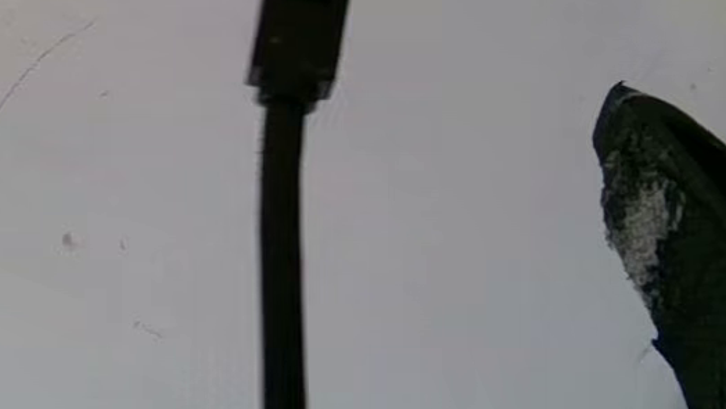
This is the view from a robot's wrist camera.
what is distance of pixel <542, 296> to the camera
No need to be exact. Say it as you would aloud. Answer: fifty-two centimetres
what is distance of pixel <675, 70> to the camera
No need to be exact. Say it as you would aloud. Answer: sixty centimetres
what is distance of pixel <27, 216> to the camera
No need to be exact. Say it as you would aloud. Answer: forty-one centimetres
